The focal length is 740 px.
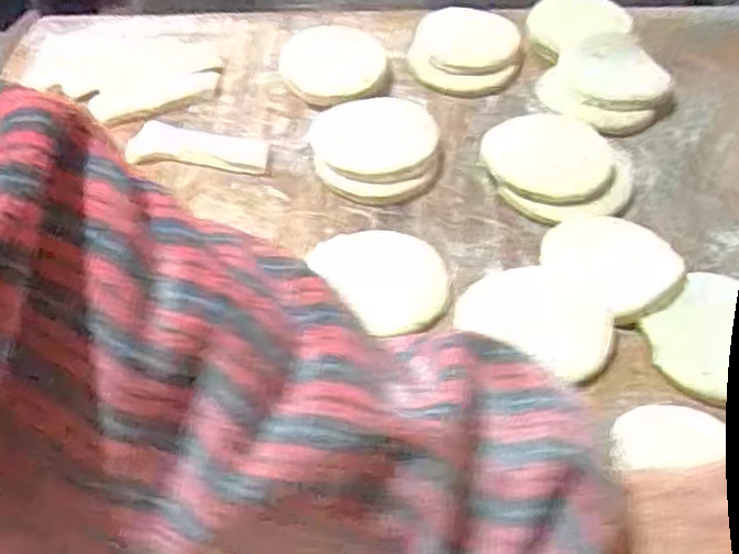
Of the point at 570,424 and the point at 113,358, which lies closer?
the point at 113,358

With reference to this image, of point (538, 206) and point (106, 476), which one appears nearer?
point (106, 476)

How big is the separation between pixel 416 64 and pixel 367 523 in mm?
399

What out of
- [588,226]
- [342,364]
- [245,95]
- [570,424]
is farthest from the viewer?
[245,95]

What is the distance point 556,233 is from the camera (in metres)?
0.436

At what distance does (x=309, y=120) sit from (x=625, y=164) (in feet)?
0.693

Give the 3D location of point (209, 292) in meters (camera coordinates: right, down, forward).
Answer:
(-0.044, 0.004, 0.204)

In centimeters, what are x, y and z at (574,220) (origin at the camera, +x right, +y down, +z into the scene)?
(12.2, -3.4, 44.1)

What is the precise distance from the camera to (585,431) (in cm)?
23.4

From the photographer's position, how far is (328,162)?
0.475 meters

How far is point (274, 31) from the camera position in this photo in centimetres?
58.7

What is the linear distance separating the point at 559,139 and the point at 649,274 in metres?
0.116

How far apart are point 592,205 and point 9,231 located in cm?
35.1

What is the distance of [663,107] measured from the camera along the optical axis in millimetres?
511

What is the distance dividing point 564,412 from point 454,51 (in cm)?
36.8

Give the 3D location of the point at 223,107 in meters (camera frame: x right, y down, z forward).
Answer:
(-0.106, -0.123, 0.539)

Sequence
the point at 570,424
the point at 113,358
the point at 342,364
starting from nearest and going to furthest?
the point at 113,358
the point at 342,364
the point at 570,424

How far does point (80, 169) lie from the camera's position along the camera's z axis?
0.648 ft

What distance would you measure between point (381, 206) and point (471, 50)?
0.155 m

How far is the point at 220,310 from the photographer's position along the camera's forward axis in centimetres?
20.3

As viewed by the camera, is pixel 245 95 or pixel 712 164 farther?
pixel 245 95

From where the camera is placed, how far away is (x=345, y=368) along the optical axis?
213 mm

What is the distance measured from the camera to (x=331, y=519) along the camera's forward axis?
0.226m
